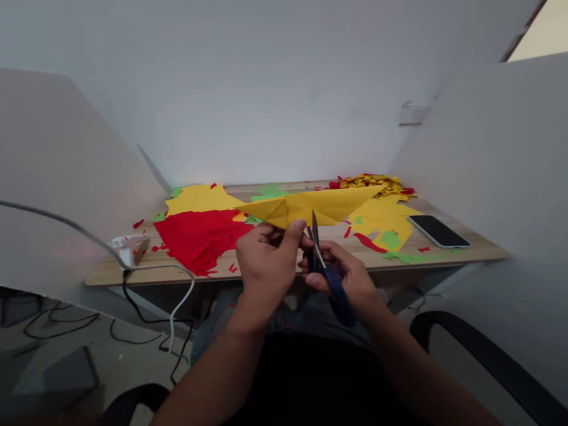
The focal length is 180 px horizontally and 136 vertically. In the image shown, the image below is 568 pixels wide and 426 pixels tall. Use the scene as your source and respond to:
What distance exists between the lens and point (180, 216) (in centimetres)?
62.3

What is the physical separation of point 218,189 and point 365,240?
627 millimetres

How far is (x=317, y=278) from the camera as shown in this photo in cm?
19.1

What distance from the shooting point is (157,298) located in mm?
761

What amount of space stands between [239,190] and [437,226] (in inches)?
27.39

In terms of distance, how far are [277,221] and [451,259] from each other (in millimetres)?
499

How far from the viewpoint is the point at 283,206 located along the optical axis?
0.185m

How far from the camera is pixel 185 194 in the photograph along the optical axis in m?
0.777

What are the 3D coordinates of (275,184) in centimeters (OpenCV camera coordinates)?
(-4.2, -17.1, 83.6)

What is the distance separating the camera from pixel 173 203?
0.696 meters

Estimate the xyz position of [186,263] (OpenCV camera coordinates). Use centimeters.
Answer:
(-23.2, 15.7, 43.0)

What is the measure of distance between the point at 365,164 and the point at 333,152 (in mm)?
168

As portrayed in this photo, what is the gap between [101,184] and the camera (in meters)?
0.657

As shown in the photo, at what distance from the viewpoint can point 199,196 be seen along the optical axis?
741 mm

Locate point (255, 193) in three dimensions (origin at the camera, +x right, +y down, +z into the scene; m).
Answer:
(-0.121, -0.110, 0.763)

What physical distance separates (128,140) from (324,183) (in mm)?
827

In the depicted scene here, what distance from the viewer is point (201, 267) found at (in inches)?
16.64
